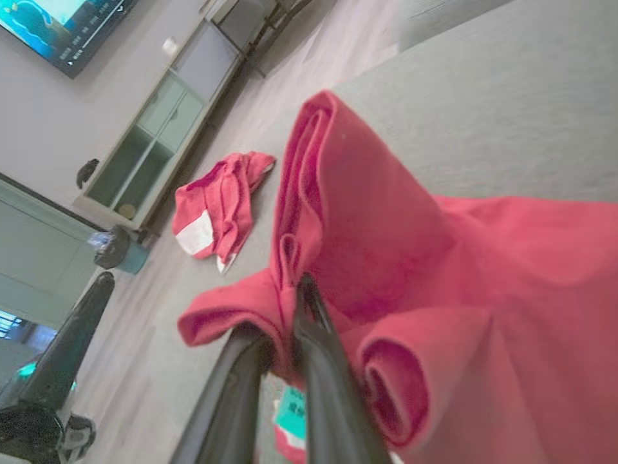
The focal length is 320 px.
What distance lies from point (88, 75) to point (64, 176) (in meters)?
0.69

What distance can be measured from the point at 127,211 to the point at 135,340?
856 mm

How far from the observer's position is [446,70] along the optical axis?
29.3 cm

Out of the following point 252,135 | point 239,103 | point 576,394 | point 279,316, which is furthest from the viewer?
point 239,103

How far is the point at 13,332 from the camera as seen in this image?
79.96 inches

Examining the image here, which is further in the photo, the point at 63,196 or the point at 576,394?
the point at 63,196

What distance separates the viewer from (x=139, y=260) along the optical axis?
192.2cm

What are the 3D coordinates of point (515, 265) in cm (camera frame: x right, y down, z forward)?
(9.1, 1.5, 14.6)

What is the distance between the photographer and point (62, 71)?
1.87 m

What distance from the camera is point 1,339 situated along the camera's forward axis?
1.98 m

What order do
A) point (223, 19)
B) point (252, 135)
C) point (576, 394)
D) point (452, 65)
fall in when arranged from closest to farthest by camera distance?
point (576, 394), point (452, 65), point (252, 135), point (223, 19)

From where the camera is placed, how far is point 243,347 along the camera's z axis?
7.4 centimetres

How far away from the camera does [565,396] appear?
12.0 cm

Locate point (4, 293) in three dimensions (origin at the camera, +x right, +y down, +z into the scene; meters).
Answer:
(-2.081, 0.412, 1.922)

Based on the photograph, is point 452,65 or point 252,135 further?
point 252,135

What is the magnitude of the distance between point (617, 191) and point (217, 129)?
2.44m

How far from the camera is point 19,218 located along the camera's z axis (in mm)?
1977

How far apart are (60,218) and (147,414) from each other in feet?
5.65

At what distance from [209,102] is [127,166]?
28.84 inches

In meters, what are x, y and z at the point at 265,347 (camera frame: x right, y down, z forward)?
(-0.011, 0.030, 0.079)

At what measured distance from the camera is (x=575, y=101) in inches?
7.50

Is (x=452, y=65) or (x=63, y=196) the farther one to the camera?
(x=63, y=196)

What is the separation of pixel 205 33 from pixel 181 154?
35.65 inches
